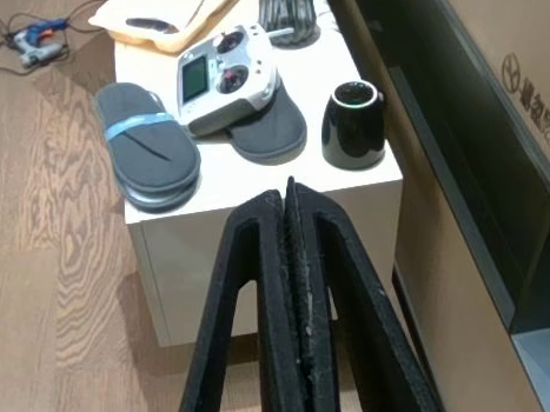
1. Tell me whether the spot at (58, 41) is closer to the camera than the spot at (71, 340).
no
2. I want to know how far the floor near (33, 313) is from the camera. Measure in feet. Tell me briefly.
The floor near (33, 313) is at a depth of 4.5 ft.
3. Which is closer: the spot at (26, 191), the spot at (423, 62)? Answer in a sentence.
Of the spot at (26, 191) and the spot at (423, 62), the one in front from the camera's view is the spot at (423, 62).
